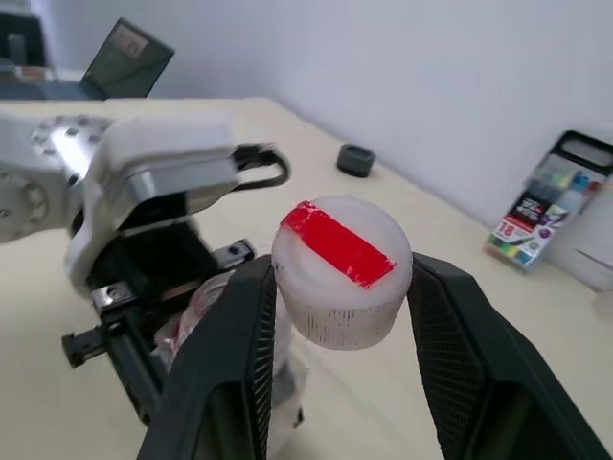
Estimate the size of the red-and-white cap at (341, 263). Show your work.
Actual span ≈ 3.8 cm
Edges: (341, 196), (341, 348)
Span in pixels = 348 - 196 = 152 px
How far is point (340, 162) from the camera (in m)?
0.673
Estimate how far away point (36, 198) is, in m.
0.193
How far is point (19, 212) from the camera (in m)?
0.192
